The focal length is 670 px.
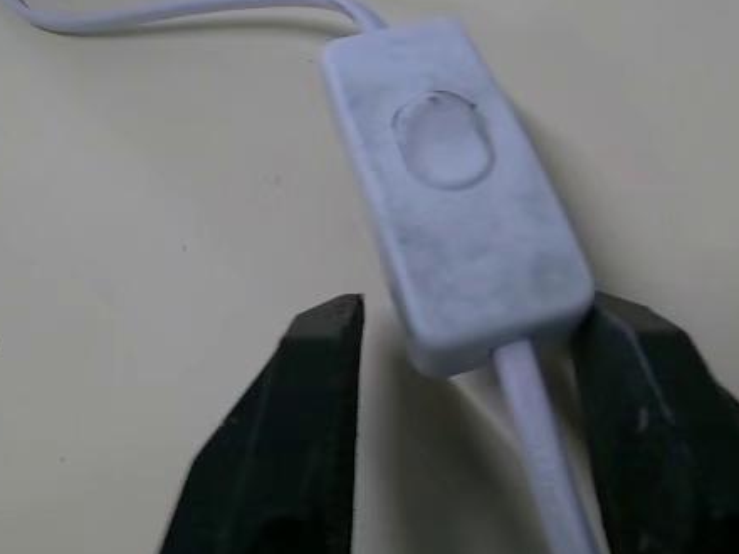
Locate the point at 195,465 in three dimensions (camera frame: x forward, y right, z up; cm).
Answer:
(6.8, -1.8, -1.9)

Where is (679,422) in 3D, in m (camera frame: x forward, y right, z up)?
(0.064, 0.031, -0.014)

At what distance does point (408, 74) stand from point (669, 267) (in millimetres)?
55

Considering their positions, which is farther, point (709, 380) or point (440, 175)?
point (440, 175)

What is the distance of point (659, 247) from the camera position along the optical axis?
0.113m

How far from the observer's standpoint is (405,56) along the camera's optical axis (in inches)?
4.18

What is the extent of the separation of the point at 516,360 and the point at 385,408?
30 mm

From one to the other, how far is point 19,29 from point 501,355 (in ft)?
0.526

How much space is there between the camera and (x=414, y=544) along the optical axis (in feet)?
0.329

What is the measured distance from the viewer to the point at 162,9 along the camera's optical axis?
0.162m

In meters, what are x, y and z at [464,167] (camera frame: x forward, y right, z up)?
(0.095, 0.014, 0.016)

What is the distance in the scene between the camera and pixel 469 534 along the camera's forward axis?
99 mm

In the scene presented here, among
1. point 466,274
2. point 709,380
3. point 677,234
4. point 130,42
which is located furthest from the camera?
point 130,42

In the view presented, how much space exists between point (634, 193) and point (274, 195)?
6.9 centimetres

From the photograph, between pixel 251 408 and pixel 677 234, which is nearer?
pixel 251 408

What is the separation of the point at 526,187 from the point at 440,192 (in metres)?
0.012

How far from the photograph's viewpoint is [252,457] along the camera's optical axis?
67mm

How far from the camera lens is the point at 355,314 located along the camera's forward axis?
0.085 metres

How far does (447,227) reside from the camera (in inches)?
3.60

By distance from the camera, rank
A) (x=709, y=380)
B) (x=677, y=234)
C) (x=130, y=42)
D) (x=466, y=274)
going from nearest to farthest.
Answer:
1. (x=709, y=380)
2. (x=466, y=274)
3. (x=677, y=234)
4. (x=130, y=42)

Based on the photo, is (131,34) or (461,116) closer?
(461,116)

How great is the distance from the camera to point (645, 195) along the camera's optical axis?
117 millimetres

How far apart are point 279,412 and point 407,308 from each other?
0.99 inches
